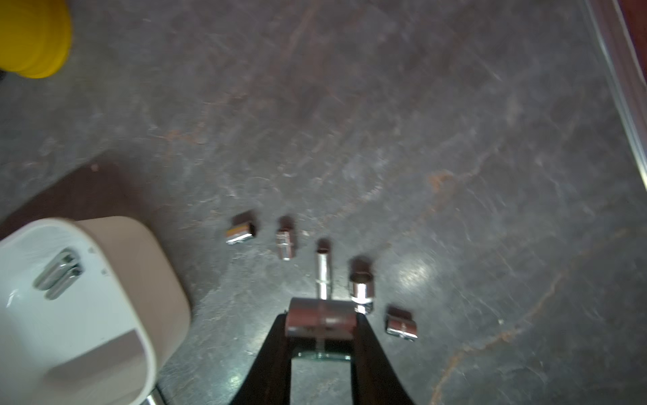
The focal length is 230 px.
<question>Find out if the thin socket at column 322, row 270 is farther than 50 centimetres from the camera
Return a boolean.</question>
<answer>false</answer>
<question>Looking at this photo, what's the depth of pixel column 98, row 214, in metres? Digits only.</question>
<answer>0.247</answer>
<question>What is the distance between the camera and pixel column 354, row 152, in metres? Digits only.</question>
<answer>0.207</answer>
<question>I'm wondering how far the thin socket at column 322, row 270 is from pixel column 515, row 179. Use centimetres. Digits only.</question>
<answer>18.2</answer>
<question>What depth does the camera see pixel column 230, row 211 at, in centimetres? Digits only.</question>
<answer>22.9</answer>
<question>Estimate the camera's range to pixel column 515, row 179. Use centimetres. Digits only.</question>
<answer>19.4</answer>
